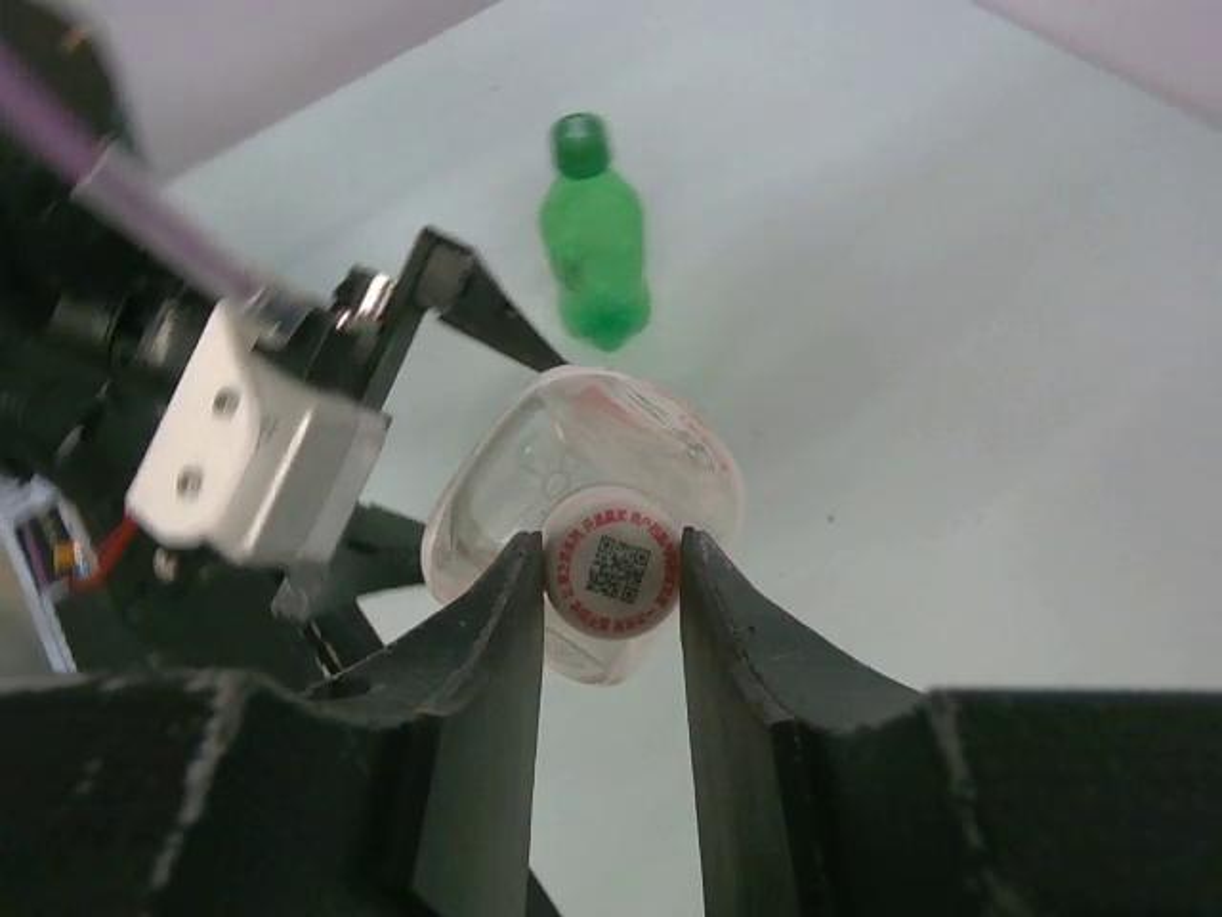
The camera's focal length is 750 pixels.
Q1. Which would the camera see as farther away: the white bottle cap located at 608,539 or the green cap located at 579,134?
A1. The green cap

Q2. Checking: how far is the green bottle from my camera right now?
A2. 40.7 cm

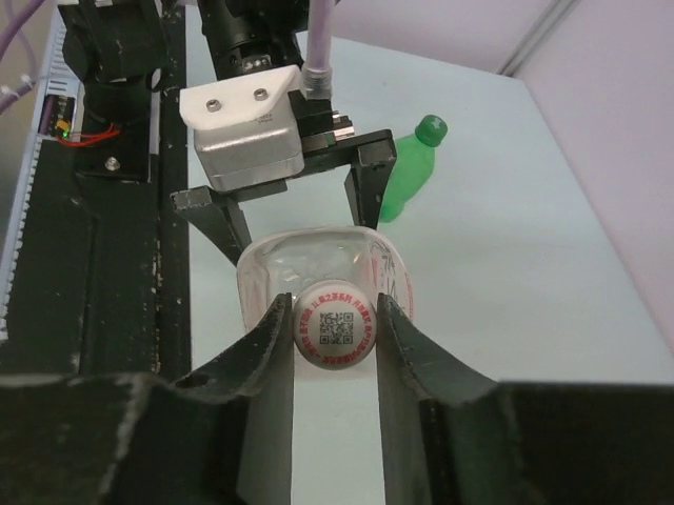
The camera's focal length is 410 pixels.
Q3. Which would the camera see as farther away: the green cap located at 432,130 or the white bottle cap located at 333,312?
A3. The green cap

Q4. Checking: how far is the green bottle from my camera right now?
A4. 46.2 cm

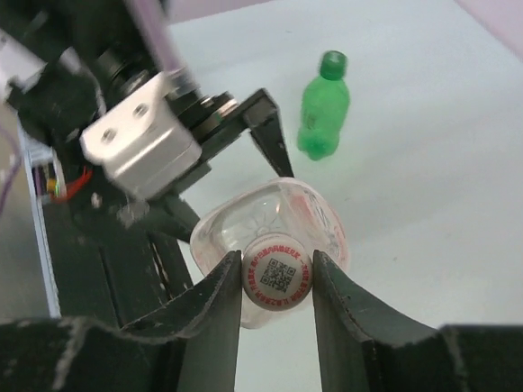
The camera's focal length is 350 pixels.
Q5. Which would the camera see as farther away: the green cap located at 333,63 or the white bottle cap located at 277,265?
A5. The green cap

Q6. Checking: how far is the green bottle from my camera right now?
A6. 42.2 cm

